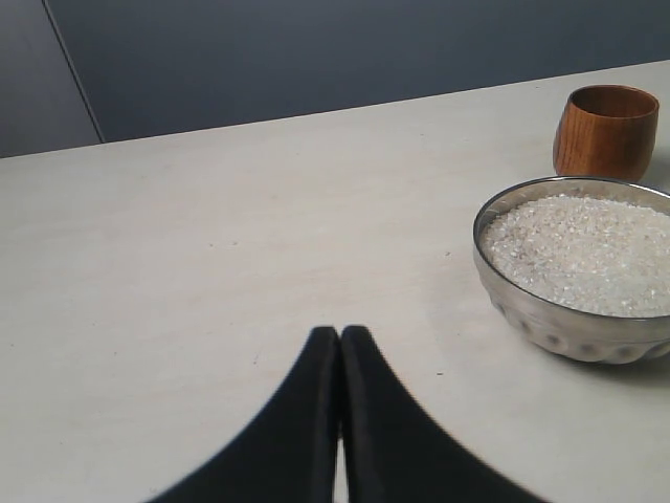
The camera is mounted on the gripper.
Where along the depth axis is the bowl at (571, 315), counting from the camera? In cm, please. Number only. 26.2
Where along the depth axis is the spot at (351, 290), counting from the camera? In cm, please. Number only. 38.9
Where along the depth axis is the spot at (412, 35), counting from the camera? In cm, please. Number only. 85.7
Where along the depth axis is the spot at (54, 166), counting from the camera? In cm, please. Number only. 62.8
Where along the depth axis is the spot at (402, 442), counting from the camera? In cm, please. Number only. 7.1
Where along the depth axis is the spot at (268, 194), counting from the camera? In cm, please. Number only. 52.0
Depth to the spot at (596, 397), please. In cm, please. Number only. 29.5
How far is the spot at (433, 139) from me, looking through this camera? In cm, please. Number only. 58.0
